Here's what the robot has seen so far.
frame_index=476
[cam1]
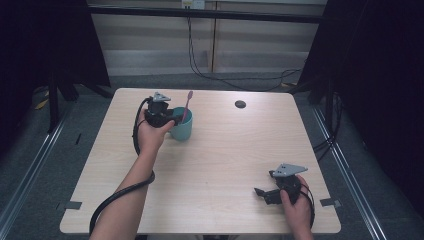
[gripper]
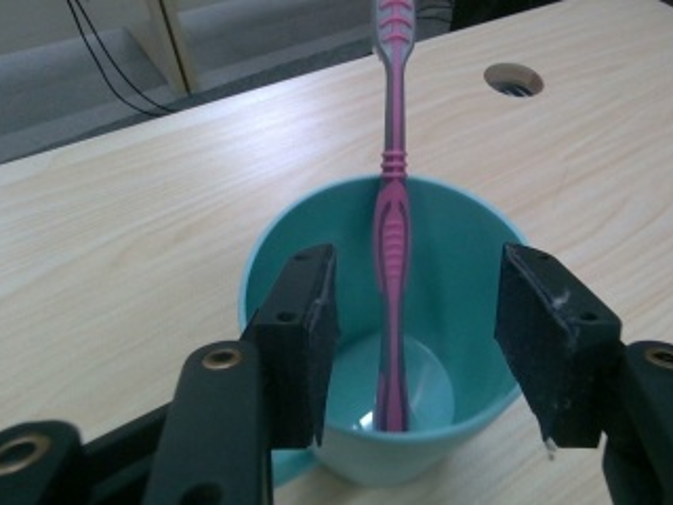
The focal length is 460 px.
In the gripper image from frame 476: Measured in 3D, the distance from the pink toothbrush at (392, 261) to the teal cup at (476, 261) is 0.03 m.
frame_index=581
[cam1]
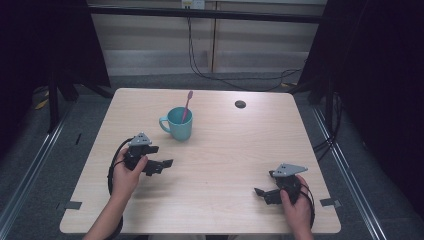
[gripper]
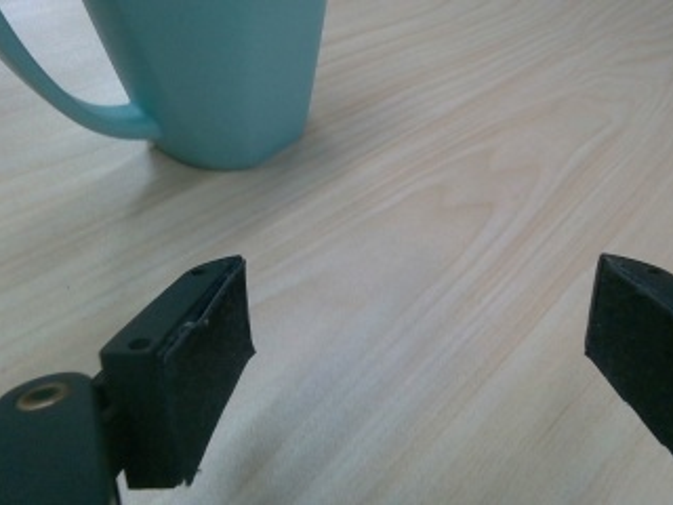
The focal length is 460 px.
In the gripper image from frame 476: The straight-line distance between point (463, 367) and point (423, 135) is 0.19 m.
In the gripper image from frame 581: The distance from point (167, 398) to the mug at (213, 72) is 0.12 m.
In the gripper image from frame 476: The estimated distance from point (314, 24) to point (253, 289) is 1.90 m.
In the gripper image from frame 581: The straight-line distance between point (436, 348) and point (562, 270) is 0.07 m.
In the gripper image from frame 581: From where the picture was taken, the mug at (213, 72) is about 0.15 m away.
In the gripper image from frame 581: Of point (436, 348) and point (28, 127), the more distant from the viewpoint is point (28, 127).
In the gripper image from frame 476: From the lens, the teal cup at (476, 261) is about 0.16 m away.
